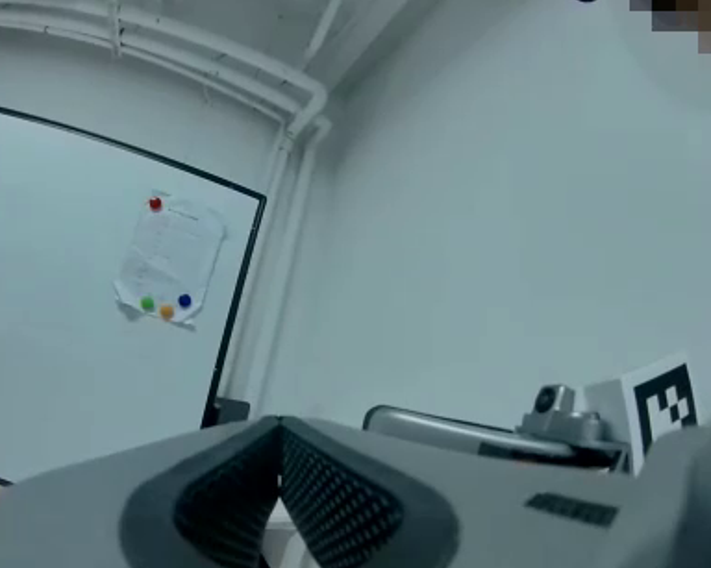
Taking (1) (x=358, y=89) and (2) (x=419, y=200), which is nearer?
(2) (x=419, y=200)

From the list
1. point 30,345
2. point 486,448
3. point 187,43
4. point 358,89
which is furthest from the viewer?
point 358,89

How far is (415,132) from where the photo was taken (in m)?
1.440

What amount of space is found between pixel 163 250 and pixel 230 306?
0.700 feet

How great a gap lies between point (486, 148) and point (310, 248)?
1.161 meters

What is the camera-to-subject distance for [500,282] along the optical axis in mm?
938

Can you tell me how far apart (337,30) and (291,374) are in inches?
91.43

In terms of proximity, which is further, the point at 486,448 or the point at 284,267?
the point at 284,267

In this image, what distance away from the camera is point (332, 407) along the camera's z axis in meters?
1.341

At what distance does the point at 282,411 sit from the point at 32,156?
5.514 ft

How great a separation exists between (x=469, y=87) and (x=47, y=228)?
5.588 feet

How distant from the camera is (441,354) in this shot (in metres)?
1.030

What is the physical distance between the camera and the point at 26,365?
0.312 m

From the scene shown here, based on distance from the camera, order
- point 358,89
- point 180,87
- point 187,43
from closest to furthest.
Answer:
point 187,43 → point 180,87 → point 358,89

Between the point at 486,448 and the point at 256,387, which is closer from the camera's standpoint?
the point at 486,448

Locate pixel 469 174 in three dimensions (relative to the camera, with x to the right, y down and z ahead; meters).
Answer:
(0.482, -0.439, 1.130)

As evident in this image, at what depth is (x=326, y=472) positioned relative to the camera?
81 millimetres

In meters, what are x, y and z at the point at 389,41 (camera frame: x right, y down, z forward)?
(0.370, -1.817, 1.784)

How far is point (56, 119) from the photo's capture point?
0.880 metres

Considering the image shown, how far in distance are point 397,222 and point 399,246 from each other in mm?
135

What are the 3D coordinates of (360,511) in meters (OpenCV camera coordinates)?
(0.005, 0.063, 0.067)

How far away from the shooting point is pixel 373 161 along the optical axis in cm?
167.7

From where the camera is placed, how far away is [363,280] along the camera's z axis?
57.55 inches
